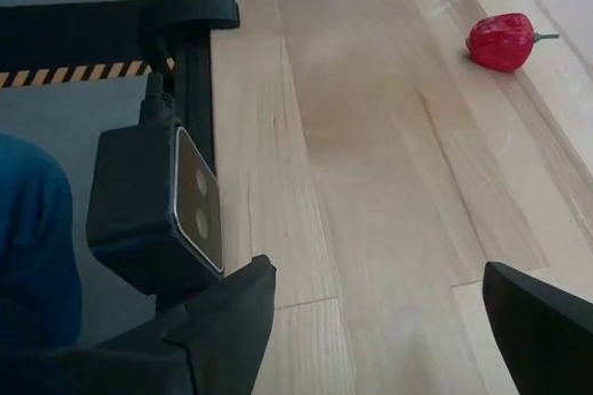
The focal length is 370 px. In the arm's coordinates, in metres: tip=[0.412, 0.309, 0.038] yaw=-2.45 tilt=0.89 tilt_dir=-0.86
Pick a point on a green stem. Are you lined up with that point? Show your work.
Green stem: pixel (544, 38)
Going straight down, the gripper lands at: (379, 312)
Offset right in the image ≈ 0.116 m
Offset up in the image ≈ 0.182 m
Image right, in the arm's axes = (cos(yaw), sin(yaw)) = (cos(-2.45), sin(-2.45)) = (-0.770, -0.638)
Image up, in the arm's axes = (-sin(yaw), cos(yaw)) = (0.638, -0.770)
Move = offset right × image right + offset up × image up = 0.116 × (-0.770, -0.638) + 0.182 × (0.638, -0.770) = (0.027, -0.214) m
Goal = tip + move = (0.412, 0.309) + (0.027, -0.214) = (0.439, 0.095) m
Length of the move = √(0.027² + (-0.214)²) = 0.216 m
Lined up (within 0.02 m)? 0.216 ≥ 0.02, so no
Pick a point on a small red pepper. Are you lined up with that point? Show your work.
Small red pepper: pixel (502, 39)
Going straight down, the gripper lands at: (379, 312)
Offset right in the image ≈ 0.074 m
Offset up in the image ≈ 0.150 m
Image right, in the arm's axes = (cos(yaw), sin(yaw)) = (cos(-2.45), sin(-2.45)) = (-0.770, -0.638)
Image up, in the arm's axes = (-sin(yaw), cos(yaw)) = (0.638, -0.770)
Move = offset right × image right + offset up × image up = 0.074 × (-0.770, -0.638) + 0.150 × (0.638, -0.770) = (0.039, -0.163) m
Goal = tip + move = (0.412, 0.309) + (0.039, -0.163) = (0.451, 0.146) m
Length of the move = √(0.039² + (-0.163)²) = 0.168 m
Lined up (within 0.02 m)? 0.168 ≥ 0.02, so no
